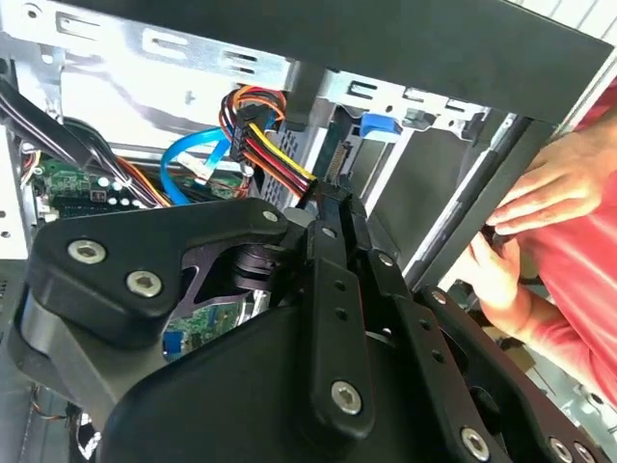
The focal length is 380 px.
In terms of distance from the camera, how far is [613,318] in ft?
1.94

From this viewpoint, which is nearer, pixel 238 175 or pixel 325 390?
pixel 325 390

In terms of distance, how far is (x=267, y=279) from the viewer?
4.58 inches

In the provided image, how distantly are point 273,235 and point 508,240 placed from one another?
0.44 meters

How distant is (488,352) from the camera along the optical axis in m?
0.10

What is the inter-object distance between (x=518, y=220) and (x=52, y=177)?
45.7cm

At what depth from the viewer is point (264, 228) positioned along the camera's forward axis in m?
0.11

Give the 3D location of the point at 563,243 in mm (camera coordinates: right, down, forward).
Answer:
(434, 25, 640)

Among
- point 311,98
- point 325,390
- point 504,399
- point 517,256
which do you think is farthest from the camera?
point 517,256

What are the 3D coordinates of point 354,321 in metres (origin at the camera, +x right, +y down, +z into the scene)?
(0.010, 0.021, 0.084)

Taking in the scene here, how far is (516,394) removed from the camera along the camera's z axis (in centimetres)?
9.1

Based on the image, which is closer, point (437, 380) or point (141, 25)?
point (437, 380)

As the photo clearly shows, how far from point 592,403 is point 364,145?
2672 mm

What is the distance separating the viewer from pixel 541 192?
0.41 m

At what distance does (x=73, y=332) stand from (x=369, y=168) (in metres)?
0.15

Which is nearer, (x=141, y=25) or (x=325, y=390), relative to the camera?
(x=325, y=390)

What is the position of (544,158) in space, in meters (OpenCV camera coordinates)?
(0.268, -0.079, 0.427)

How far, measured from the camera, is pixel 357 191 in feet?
0.65

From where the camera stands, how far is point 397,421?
0.07 m

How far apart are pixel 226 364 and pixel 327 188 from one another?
0.329 ft

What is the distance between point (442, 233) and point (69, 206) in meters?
0.28

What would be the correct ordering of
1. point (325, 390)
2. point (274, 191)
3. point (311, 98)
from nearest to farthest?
1. point (325, 390)
2. point (311, 98)
3. point (274, 191)

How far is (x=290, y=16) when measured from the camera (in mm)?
114
